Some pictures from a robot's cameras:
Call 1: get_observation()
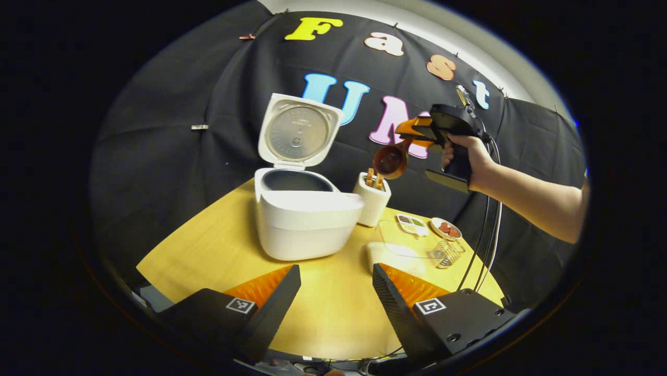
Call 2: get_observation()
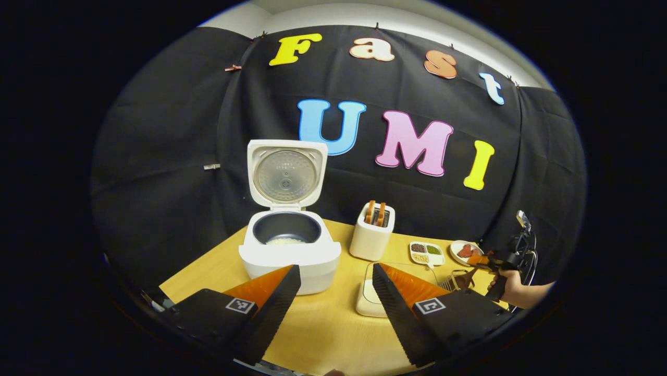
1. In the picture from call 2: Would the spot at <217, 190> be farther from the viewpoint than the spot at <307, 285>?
Yes
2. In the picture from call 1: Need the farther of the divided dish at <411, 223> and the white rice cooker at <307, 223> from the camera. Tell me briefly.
The more distant is the divided dish.
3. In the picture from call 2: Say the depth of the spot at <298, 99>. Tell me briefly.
The spot at <298, 99> sits about 0.713m away.
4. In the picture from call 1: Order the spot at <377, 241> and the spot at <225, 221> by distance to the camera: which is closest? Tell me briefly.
That's the spot at <225, 221>.
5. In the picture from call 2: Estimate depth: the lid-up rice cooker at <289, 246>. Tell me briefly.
The depth is 0.321m.
